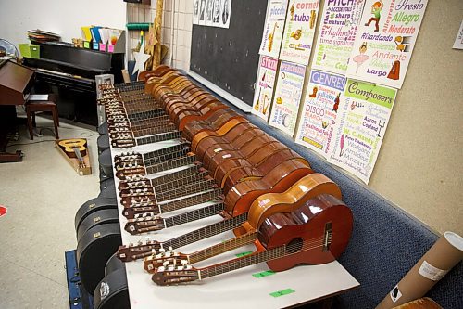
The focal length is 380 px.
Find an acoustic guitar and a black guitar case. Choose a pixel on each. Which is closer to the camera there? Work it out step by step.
Acoustic guitar: at (281, 241), depth ≈ 173.4 cm
Black guitar case: at (96, 252), depth ≈ 212.0 cm
Compare the depths: 173.4 < 212.0
Closer to the camera: acoustic guitar
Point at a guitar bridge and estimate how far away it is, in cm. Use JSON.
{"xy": [327, 237], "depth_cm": 181.8}
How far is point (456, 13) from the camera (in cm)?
152.5
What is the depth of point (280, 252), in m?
1.740
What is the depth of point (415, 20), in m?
1.659
